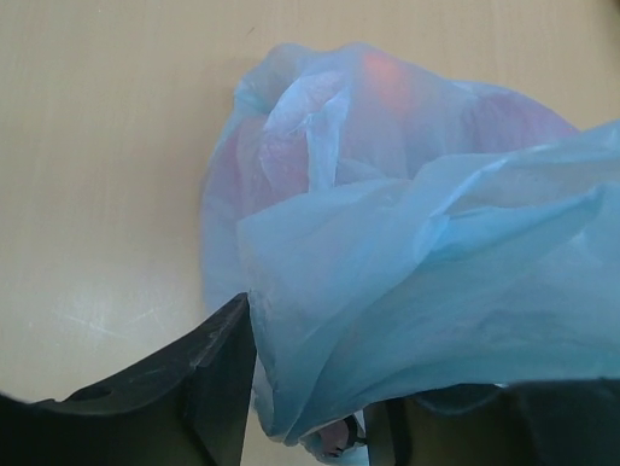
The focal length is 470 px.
Distance from the point at x=117, y=158 to the point at x=1, y=16 in centimeters?
Answer: Approx. 12.5 cm
In this picture, how far from the camera is the point at x=63, y=362 in centimeters?
Answer: Approx. 27.9 cm
How far is the point at x=56, y=58 from where the picture was taken in centimeters?
Answer: Approx. 32.9 cm
How far away from the viewer does the point at x=407, y=127 sit in centimeters?
Answer: Approx. 32.1 cm
Camera-to-point at x=54, y=215 range in centimeters?
Answer: Approx. 30.1 cm
